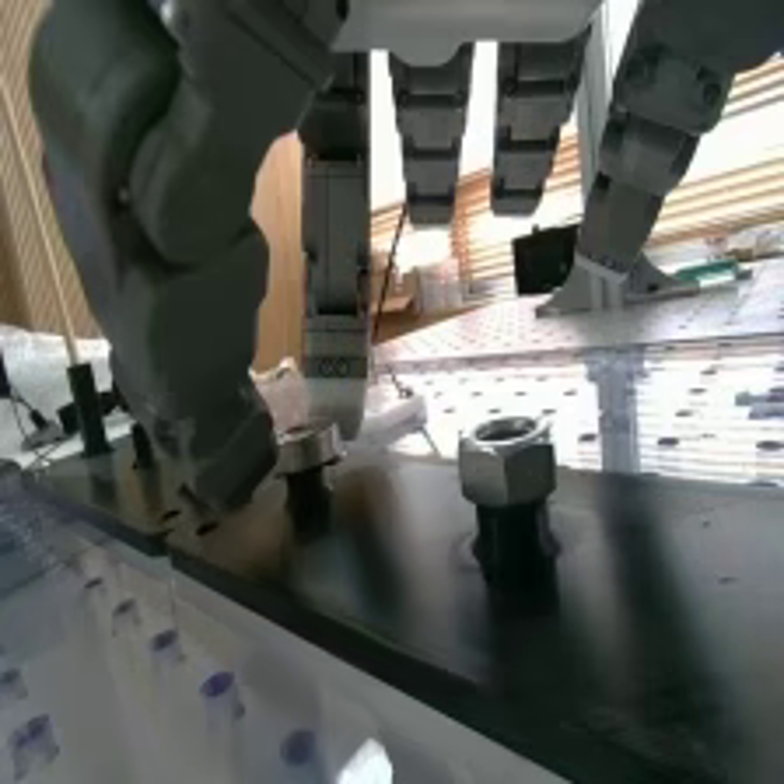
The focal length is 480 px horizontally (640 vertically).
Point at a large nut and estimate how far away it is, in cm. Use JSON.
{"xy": [509, 460], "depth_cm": 8.8}
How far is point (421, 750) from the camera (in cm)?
7.0
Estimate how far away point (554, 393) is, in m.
0.219
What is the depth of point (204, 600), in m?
0.121
